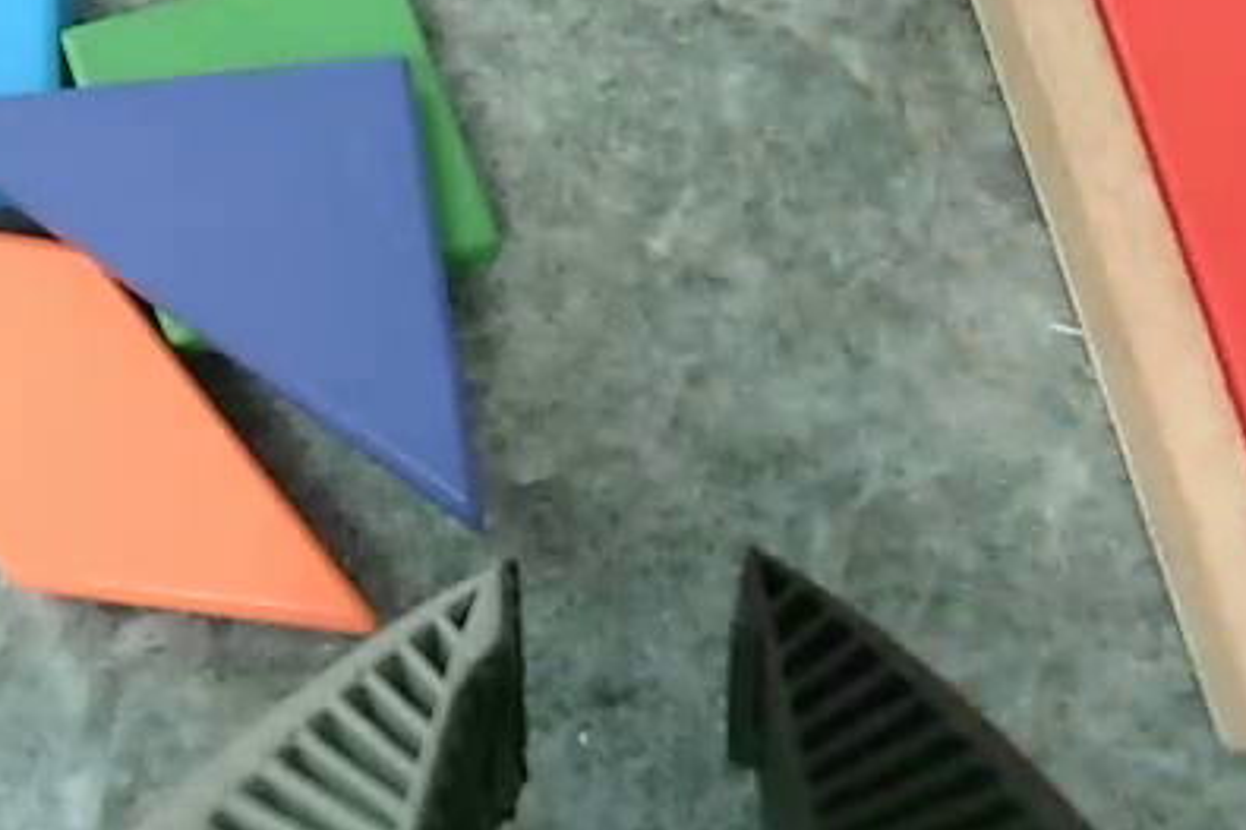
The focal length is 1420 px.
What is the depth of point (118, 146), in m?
0.13
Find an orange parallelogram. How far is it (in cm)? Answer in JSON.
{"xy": [93, 468], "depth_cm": 13.3}
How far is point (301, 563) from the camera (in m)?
0.13
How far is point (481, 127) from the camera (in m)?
0.15
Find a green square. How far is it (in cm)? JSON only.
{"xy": [332, 11], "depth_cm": 14.4}
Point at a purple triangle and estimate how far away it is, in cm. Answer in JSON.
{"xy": [260, 200], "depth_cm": 13.2}
